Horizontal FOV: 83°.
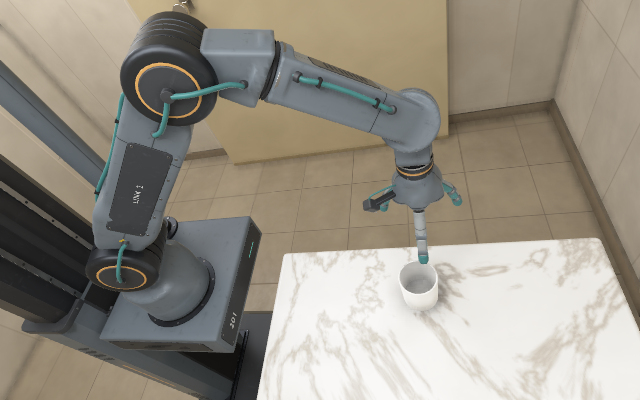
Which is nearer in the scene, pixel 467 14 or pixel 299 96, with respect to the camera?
pixel 299 96

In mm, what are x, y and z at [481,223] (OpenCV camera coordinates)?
(751, 109, 1694)

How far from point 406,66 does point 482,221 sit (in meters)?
0.821

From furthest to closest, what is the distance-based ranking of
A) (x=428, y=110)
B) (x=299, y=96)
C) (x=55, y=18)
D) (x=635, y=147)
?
(x=55, y=18) → (x=635, y=147) → (x=428, y=110) → (x=299, y=96)

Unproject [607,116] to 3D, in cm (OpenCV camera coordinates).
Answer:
(112.1, -32.6, 142.0)

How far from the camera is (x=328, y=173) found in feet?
7.123

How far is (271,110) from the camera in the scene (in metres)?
2.055

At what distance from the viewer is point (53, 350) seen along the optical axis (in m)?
1.922

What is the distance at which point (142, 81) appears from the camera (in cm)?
38.1

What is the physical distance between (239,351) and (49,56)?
2.000m

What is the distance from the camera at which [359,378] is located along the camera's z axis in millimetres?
663

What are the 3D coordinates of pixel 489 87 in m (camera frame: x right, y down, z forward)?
(0.905, -0.600, 1.944)

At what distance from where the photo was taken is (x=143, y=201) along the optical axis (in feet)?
1.748

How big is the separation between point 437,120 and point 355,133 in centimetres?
166.6

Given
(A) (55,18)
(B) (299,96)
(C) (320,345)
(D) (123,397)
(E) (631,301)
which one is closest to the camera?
(B) (299,96)

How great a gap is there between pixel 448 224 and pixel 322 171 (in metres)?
0.806

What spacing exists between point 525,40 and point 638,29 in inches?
23.29

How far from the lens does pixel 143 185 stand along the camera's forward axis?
509 millimetres

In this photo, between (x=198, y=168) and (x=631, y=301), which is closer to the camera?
(x=631, y=301)

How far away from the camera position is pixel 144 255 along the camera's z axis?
0.626 meters

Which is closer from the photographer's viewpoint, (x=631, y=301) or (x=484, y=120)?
(x=631, y=301)

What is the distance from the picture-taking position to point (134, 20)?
73.03 inches

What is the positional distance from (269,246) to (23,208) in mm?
1334
